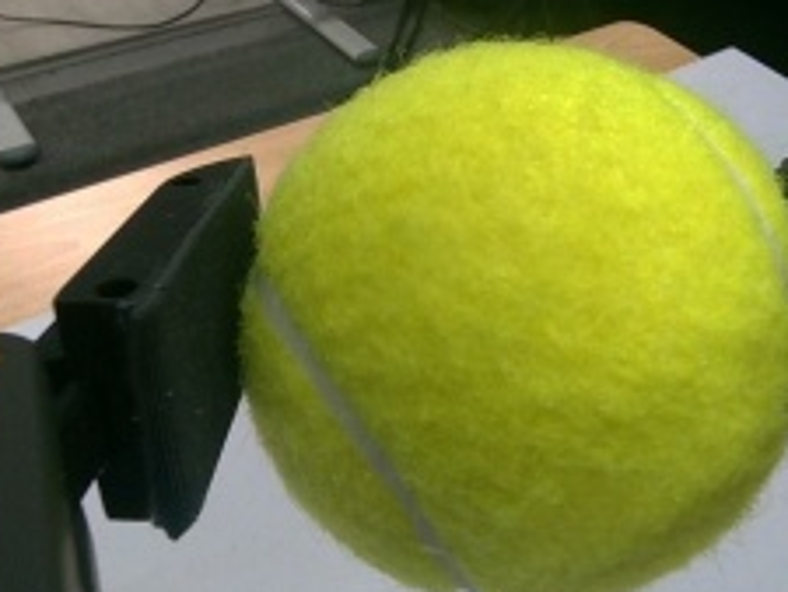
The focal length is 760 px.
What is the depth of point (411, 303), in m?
0.080
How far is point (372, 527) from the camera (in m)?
0.088
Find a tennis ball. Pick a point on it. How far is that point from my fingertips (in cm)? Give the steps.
Where the fingertips would meet: at (499, 244), depth ≈ 10.8 cm
Tennis ball: at (523, 341), depth ≈ 7.8 cm
Forward = object depth - fingertip depth = 7.8 - 10.8 = -3.0 cm
Right of the fingertips ≈ 0.1 cm
Down from the fingertips ≈ 1.1 cm
Distance = √(forward² + right² + down²) = √((-3.0)² + 0.1² + 1.1²) = 3.2 cm
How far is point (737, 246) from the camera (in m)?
0.084
